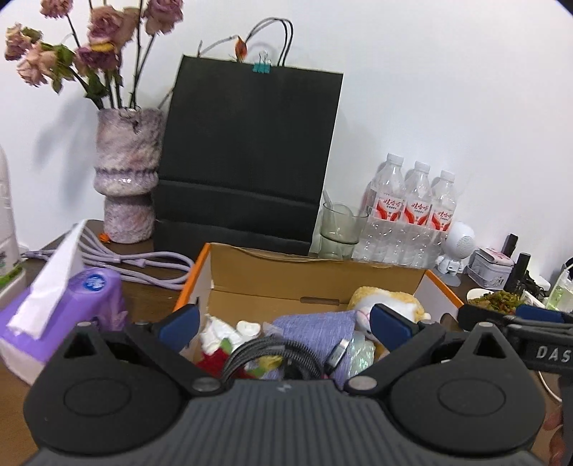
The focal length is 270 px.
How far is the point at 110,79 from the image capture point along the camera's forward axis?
0.983 ft

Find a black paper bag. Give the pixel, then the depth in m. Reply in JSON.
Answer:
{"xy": [247, 161], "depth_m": 0.379}

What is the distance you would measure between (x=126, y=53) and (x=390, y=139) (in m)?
0.576

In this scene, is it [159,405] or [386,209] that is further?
[386,209]

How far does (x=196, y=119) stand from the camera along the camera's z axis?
0.352m

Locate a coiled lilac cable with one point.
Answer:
[143, 263]

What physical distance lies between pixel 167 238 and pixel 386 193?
387 mm

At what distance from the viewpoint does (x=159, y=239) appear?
0.402 metres

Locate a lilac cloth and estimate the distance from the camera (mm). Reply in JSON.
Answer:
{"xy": [315, 324], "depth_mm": 264}

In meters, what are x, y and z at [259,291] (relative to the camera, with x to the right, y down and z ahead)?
(-0.036, 0.070, 0.365)

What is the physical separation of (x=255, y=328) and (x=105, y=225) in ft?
1.166

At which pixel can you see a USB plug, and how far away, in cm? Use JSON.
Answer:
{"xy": [338, 355], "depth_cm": 21.5}

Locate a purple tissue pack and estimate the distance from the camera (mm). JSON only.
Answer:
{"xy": [60, 308], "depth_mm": 159}

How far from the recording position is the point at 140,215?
1.408 feet

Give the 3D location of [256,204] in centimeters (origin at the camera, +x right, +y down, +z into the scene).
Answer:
(-4.2, -5.4, 40.0)

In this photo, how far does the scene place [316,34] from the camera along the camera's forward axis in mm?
389

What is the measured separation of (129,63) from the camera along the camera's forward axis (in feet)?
1.289

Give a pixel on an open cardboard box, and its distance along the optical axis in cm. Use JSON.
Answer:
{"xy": [315, 276], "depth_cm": 36.1}

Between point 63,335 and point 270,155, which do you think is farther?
point 270,155

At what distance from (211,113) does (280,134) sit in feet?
0.354

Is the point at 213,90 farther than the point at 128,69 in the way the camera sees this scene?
No

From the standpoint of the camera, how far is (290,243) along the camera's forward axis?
0.421 metres

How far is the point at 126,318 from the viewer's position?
256mm
